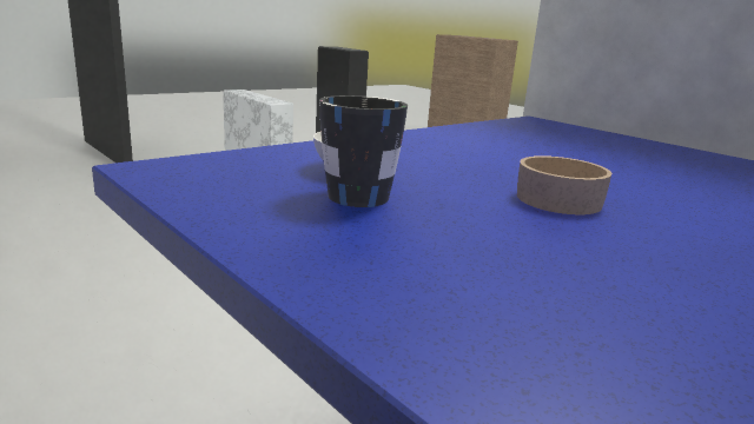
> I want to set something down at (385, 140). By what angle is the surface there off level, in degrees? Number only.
84
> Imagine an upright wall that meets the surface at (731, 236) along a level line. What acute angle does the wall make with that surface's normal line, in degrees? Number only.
0
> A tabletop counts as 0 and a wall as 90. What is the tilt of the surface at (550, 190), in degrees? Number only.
88
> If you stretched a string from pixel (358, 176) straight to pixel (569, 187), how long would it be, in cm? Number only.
17
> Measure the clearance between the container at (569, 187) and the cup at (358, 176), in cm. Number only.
11
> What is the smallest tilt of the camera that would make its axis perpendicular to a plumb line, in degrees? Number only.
20
